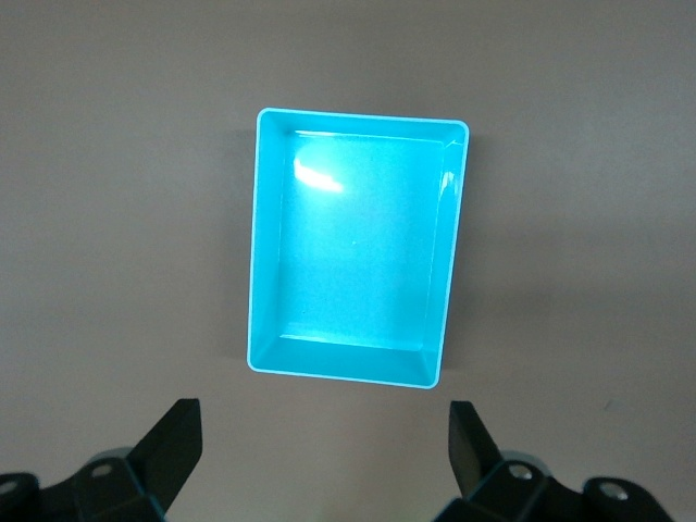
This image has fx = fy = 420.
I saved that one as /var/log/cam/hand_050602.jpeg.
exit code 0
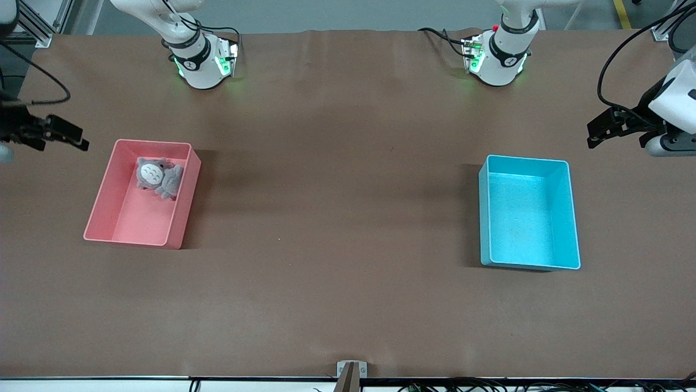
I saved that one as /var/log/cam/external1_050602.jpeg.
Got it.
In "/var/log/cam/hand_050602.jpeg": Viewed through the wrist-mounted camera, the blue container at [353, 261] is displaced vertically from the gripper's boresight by 29 mm up.
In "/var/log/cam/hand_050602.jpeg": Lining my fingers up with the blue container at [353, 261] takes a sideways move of 13 mm right.
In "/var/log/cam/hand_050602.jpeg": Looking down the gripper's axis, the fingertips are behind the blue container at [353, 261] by 446 mm.
